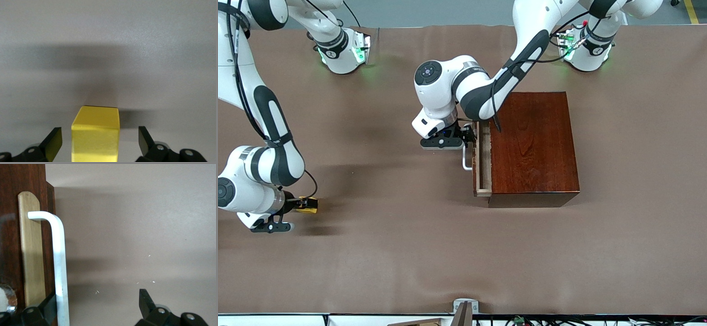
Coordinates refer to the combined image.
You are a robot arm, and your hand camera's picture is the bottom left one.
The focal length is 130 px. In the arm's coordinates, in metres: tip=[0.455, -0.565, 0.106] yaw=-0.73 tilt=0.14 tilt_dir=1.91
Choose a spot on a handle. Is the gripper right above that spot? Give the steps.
Handle: pixel (60, 265)
Spot straight below the gripper: (111, 274)
Offset right in the picture ≈ -0.031 m
Offset up in the picture ≈ 0.045 m
Picture right, in the arm's axes = (cos(yaw), sin(yaw)) = (cos(-0.73), sin(-0.73)) = (0.745, -0.667)
Picture up, in the arm's axes = (-sin(yaw), cos(yaw)) = (0.667, 0.745)
Move = offset right × picture right + offset up × picture up = -0.031 × (0.745, -0.667) + 0.045 × (0.667, 0.745) = (0.007, 0.054) m
Target = tip + move = (0.455, -0.565) + (0.007, 0.054) = (0.462, -0.511) m
Distance to move = √(0.007² + 0.054²) = 0.054 m
Lined up (within 0.02 m)? 0.054 ≥ 0.02, so no
